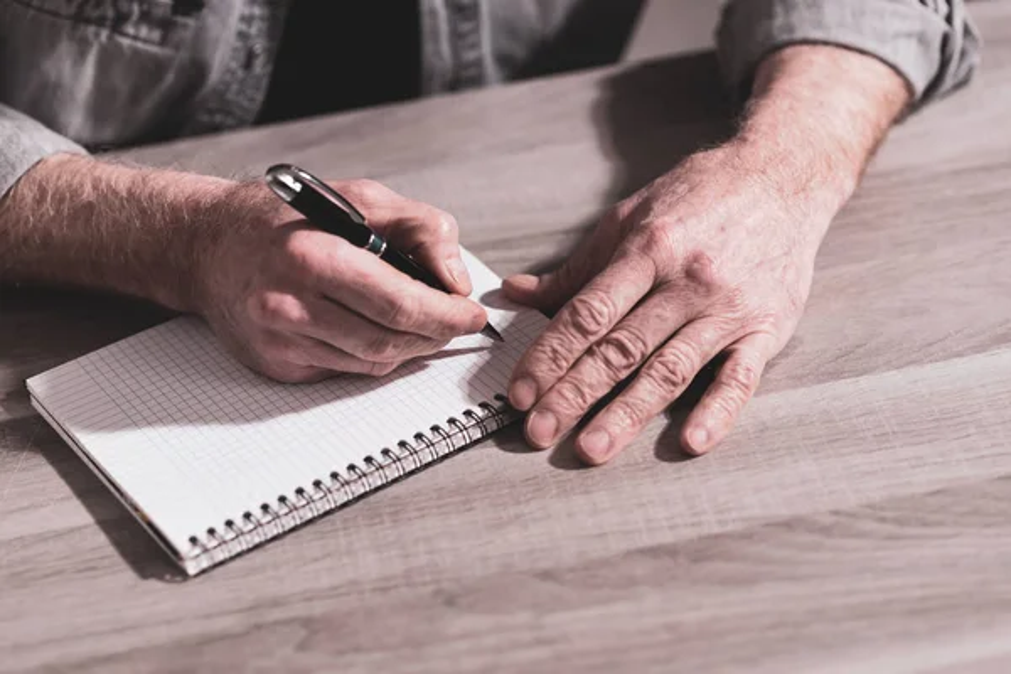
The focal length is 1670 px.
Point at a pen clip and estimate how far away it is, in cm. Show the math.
Pixel: (297, 184)
Edge pixels: (267, 171), (364, 216)
Span in the image = √((364 - 267)² + (216 - 171)²) = 107 px
Actual span ≈ 4.5 cm
Distance from the camera = focal length · actual span / span in the image = 1670 · 4.5 / 107 = 70.2 cm
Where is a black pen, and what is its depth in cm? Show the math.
Pixel: (346, 223)
Edge pixels: (270, 167), (502, 339)
Span in the image = √((502 - 270)² + (339 - 167)²) = 289 px
Actual span ≈ 12.3 cm
Distance from the camera = focal length · actual span / span in the image = 1670 · 12.3 / 289 = 71.1 cm
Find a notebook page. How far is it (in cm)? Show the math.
Pixel: (251, 418)
Edge pixels: (74, 438), (509, 373)
Span in the image = √((509 - 74)² + (438 - 373)²) = 440 px
Actual span ≈ 19.1 cm
Distance from the camera = focal length · actual span / span in the image = 1670 · 19.1 / 440 = 72.5 cm
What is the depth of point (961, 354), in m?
0.745
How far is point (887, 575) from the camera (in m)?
0.654
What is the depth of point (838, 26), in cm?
89.4
